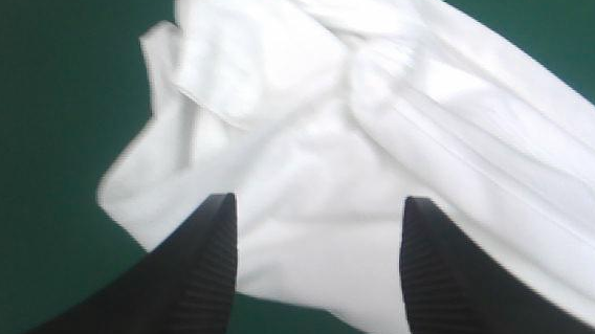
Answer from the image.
how much further does the gripper need to advance to be level with the T-shirt at (325,120)
Options: 33.9 centimetres | 15.8 centimetres

15.8 centimetres

How far to the side of the end effector does the T-shirt at (325,120) lie?

0.5 centimetres right.

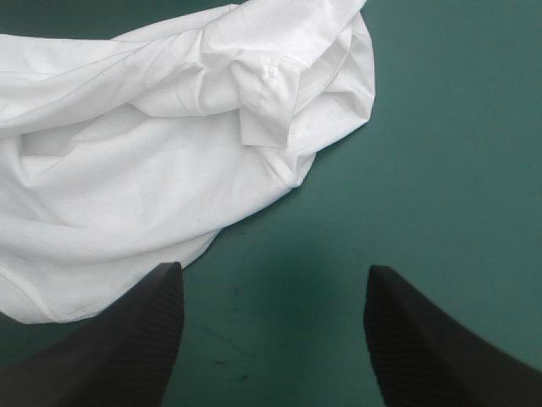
how much further does the gripper need to advance to be level with the T-shirt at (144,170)
Options: 55.2 centimetres | 17.8 centimetres | 31.3 centimetres

17.8 centimetres

How far to the side of the end effector does the T-shirt lie?
Options: 9.1 centimetres right | 9.1 centimetres left

9.1 centimetres left

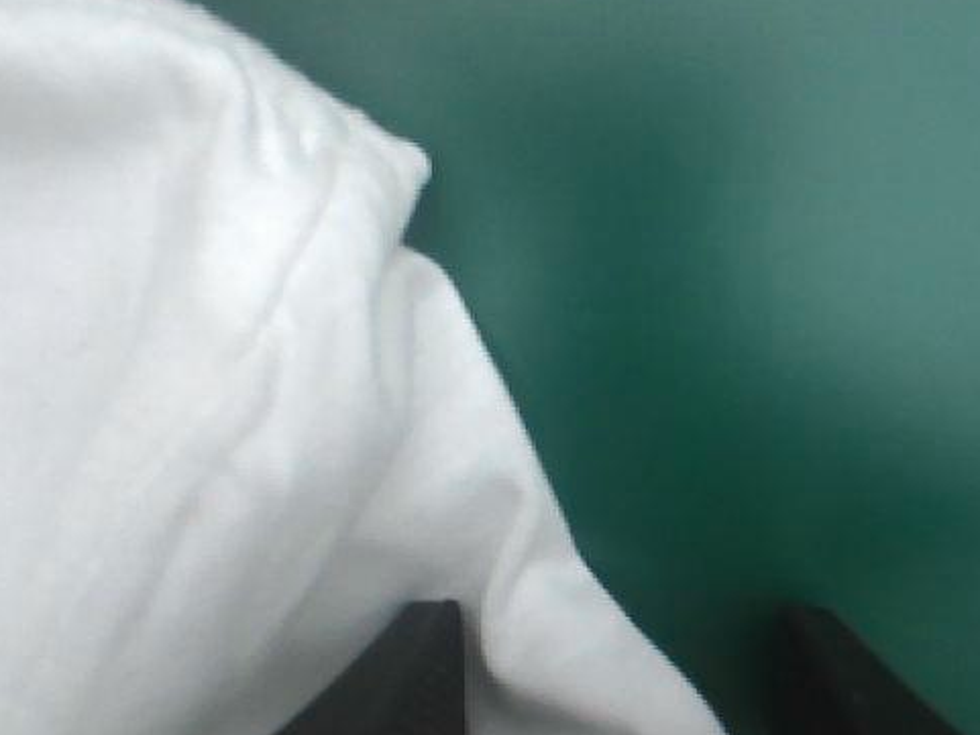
How far to the side of the end effector does the T-shirt at (610,725) lie?

0.1 centimetres left.

